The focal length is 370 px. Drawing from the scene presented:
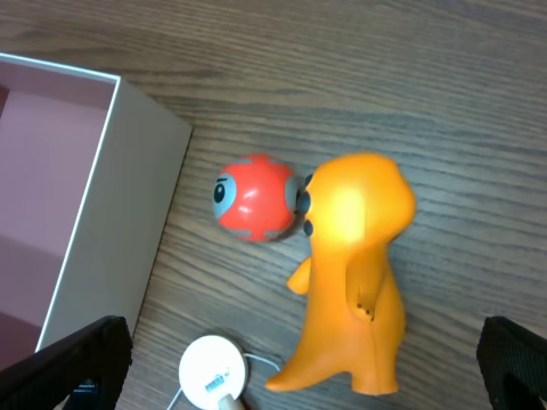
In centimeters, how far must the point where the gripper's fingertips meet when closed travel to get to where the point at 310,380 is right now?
13.5

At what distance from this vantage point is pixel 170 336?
0.29 m

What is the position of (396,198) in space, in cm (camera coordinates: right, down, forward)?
(7.0, -0.4, 20.7)

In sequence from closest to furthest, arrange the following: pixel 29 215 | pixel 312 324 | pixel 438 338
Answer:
pixel 312 324 < pixel 438 338 < pixel 29 215

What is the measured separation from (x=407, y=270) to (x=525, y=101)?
0.475ft

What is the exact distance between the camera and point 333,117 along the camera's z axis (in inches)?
10.93

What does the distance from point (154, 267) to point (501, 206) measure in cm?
26.1

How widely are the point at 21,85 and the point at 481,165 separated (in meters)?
0.37

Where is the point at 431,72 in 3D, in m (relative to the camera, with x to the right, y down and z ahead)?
(0.117, -0.098, 0.264)

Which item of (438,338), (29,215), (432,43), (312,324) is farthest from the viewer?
(29,215)

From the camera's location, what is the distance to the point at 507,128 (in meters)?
0.25

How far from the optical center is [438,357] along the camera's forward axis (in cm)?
24.0

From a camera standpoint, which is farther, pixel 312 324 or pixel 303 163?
pixel 303 163

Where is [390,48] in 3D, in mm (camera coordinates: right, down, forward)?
(89, -119, 273)

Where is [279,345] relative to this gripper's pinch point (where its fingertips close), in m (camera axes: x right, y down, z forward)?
(-0.001, 0.067, 0.172)

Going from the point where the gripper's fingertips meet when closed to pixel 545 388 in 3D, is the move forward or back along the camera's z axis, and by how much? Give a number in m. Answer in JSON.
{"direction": "back", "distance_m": 0.029}

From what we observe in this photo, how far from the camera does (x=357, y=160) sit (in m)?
0.22

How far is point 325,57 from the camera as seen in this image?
28.5 cm

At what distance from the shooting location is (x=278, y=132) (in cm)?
28.7

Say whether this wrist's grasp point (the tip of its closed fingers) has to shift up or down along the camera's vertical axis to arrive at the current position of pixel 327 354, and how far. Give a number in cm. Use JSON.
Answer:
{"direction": "down", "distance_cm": 4.9}

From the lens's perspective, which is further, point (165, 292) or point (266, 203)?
point (165, 292)

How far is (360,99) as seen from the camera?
0.900 feet

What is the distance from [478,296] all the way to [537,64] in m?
0.17

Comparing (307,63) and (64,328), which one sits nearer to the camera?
(64,328)

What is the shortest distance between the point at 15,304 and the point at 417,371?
0.32m

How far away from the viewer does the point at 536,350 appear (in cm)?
6.9

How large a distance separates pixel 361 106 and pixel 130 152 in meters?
0.17
